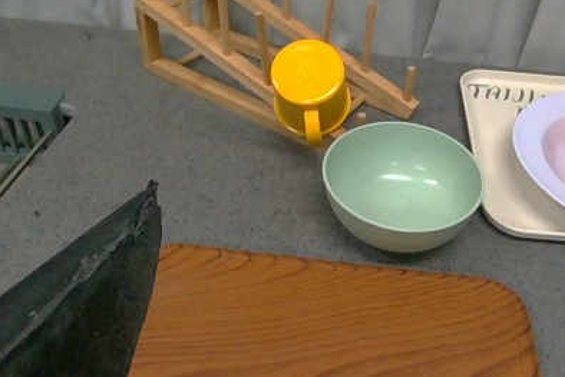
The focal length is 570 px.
**left or right of the jaws: the wooden board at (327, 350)
Tell me briefly.**
Left, no doubt.

**Estimate the left/right move needed to align the gripper with the pale green bowl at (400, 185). Use millimeters. Tell me briefly.**
Roughly 45 mm right.

**Distance the end effector must still advance to come level with the wooden board? Use millimeters. Tell me briefly.**
Something like 179 mm.

